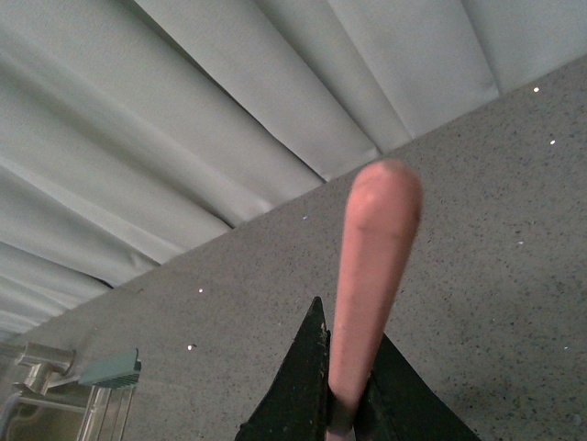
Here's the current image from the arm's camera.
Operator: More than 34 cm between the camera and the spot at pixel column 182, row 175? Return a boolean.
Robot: True
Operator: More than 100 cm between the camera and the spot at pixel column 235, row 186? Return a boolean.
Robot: False
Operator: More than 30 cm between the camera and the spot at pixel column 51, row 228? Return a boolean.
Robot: True
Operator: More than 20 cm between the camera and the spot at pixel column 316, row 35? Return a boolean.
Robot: True
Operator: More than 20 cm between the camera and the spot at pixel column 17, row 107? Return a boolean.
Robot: True
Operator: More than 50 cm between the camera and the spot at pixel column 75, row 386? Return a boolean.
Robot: True
